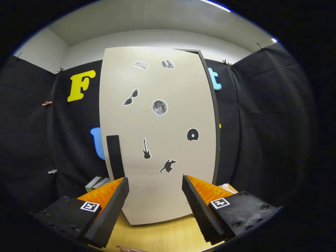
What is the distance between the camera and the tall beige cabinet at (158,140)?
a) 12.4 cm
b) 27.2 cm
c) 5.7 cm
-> b
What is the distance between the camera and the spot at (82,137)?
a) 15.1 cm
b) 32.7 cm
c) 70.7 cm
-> c
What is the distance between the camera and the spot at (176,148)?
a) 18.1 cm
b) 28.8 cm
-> b
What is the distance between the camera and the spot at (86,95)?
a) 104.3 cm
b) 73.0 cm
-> b
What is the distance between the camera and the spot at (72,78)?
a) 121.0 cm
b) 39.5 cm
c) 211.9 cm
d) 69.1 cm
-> d
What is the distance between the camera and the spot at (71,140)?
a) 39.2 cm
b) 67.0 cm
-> b
